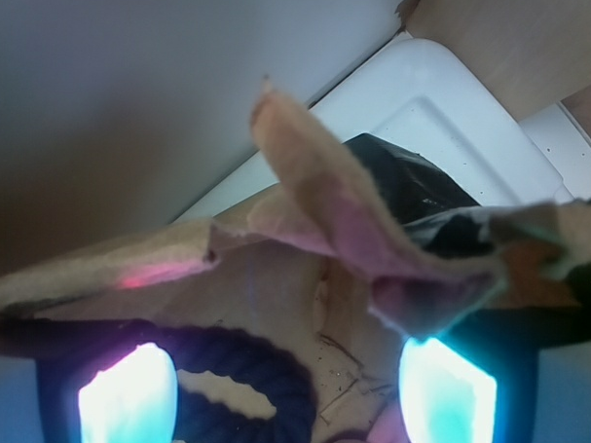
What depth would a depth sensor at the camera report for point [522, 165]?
about 0.158 m
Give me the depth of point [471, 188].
about 0.157 m
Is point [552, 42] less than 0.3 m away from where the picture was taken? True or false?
true
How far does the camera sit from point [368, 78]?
about 0.161 m
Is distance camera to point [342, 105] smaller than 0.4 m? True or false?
true
